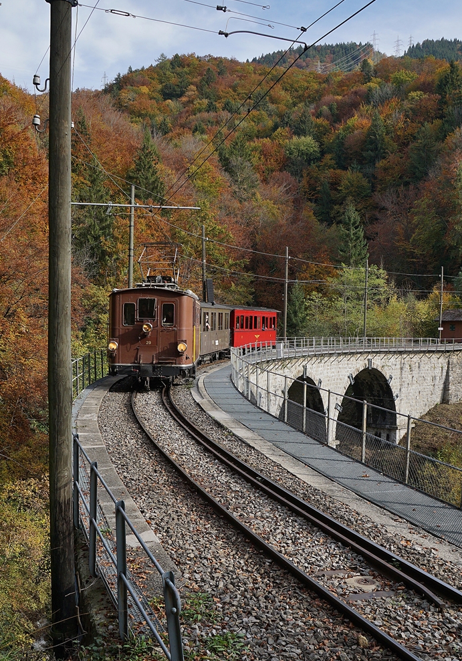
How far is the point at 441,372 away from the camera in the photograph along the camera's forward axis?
4604 cm

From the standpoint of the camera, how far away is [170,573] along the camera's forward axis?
3.78 meters

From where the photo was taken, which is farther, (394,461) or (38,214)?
(38,214)

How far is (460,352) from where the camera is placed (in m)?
47.7

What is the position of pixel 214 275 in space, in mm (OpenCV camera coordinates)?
(-1554, -5069, 52922)

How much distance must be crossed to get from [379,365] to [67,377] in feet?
122

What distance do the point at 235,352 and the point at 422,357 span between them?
23.3 metres

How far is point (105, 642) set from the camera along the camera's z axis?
4.95 m

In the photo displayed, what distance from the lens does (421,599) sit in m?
5.97

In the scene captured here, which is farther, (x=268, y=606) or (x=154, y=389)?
(x=154, y=389)

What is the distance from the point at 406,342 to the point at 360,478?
44.0m

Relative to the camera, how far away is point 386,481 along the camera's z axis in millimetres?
10521

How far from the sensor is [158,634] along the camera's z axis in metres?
4.27

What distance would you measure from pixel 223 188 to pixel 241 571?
183 ft

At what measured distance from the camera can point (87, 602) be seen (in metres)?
5.76

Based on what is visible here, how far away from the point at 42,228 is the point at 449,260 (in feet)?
164

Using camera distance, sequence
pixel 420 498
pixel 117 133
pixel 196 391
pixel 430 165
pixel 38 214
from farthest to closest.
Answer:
pixel 430 165 > pixel 117 133 > pixel 38 214 > pixel 196 391 > pixel 420 498

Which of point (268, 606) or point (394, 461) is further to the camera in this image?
point (394, 461)

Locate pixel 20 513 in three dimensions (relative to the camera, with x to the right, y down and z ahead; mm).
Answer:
(-4823, 4195, 12892)

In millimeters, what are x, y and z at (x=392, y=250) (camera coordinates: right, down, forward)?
(19141, -9479, 67909)

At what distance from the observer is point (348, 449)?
1410 centimetres

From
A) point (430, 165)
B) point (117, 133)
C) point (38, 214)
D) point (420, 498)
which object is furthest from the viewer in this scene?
point (430, 165)

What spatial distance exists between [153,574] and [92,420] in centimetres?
817
